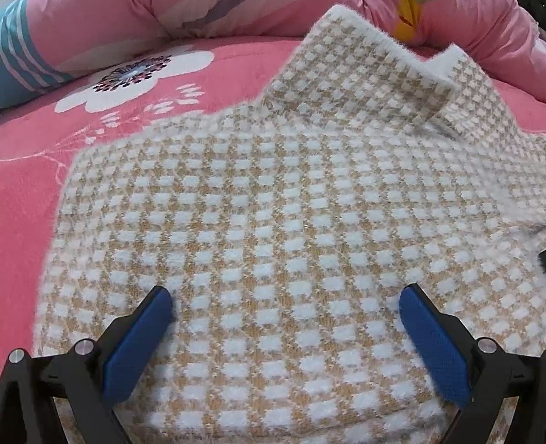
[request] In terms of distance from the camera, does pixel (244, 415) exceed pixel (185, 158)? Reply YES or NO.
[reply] NO
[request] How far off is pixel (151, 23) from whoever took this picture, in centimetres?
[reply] 36.5 centimetres
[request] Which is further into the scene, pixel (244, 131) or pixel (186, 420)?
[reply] Pixel (244, 131)
